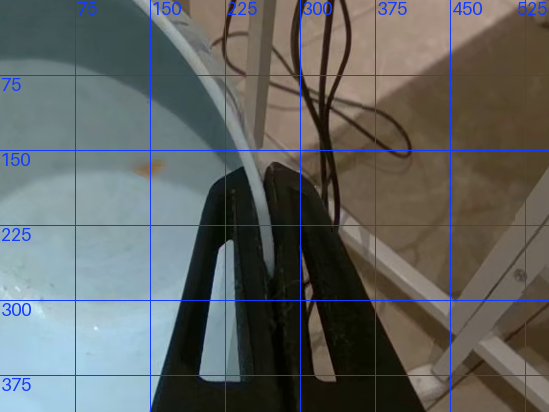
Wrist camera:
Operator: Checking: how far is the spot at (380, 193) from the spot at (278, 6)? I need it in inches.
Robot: 18.5
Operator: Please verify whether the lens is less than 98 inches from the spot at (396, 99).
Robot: yep
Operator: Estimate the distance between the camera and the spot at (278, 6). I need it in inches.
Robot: 48.5
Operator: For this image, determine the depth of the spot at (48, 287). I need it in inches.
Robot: 7.2
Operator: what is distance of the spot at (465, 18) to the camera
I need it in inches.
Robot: 50.0
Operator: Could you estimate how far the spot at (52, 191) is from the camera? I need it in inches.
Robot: 6.8
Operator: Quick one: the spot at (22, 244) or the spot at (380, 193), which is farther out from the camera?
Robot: spot at (380, 193)
